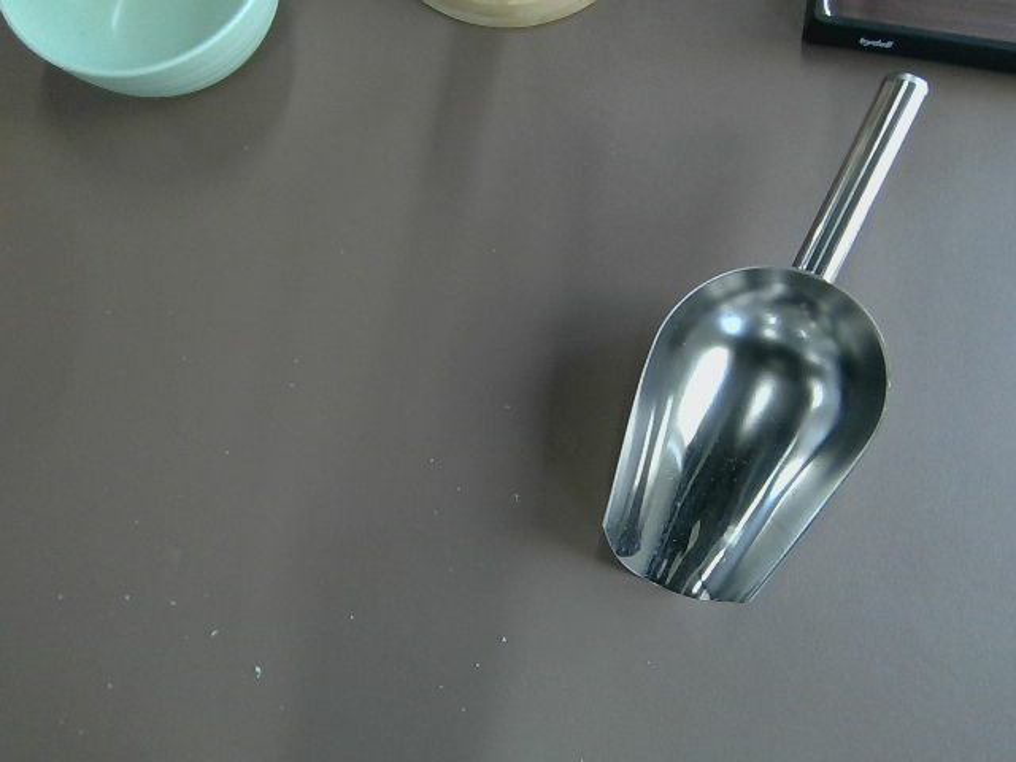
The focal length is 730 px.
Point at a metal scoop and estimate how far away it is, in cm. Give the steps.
Location: (759, 397)
Endpoints: (686, 297), (885, 363)
Apparent size = sqrt((885 - 686)^2 + (363 - 297)^2) = 210 px
Physical size: about 8.4 cm
Distance = focal length * physical size / apparent size = 730 * 8.4 / 210 = 29.2 cm
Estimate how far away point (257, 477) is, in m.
0.349
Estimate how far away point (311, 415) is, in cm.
35.2
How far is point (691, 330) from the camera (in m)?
0.313
